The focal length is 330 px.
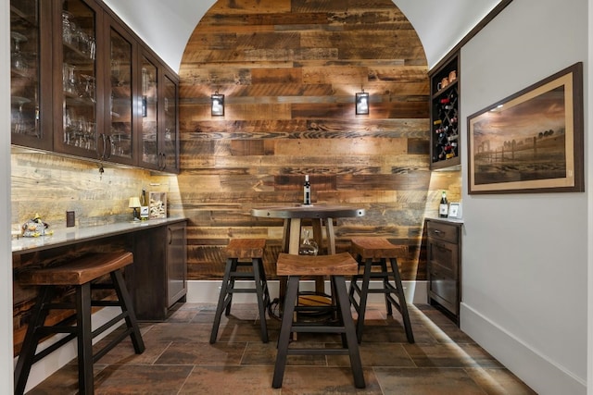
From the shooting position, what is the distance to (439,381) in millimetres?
2010

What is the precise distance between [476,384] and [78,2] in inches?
133

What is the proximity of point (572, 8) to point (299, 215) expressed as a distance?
1.84m

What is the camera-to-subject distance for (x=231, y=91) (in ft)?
11.6

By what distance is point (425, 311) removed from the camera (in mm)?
3188

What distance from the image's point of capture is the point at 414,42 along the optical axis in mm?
3453

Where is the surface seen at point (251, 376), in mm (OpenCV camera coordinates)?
(-281, 1125, 2055)

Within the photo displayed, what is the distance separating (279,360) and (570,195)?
1794 mm

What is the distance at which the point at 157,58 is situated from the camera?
3051mm

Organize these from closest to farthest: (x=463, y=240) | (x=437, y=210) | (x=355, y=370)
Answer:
(x=355, y=370) < (x=463, y=240) < (x=437, y=210)

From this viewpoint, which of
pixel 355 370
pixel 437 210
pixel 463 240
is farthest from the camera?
pixel 437 210

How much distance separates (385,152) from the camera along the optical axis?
137 inches

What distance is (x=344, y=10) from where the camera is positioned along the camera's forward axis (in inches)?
135

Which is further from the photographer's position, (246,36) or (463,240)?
(246,36)

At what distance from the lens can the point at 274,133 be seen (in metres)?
3.50

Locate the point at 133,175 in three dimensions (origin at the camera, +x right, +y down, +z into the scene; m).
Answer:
(-1.58, -0.22, 3.20)

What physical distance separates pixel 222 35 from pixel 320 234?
240cm

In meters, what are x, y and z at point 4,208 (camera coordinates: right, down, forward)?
(-0.52, 0.02, 0.58)

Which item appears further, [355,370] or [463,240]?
[463,240]

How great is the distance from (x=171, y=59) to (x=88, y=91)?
1455 millimetres

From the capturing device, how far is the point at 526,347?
196 centimetres

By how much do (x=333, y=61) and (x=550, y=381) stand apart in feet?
10.3

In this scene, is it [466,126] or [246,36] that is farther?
[246,36]
